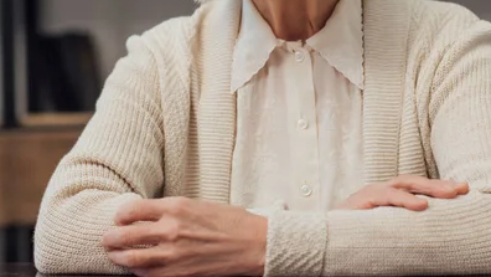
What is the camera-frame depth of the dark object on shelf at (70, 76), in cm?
310.4
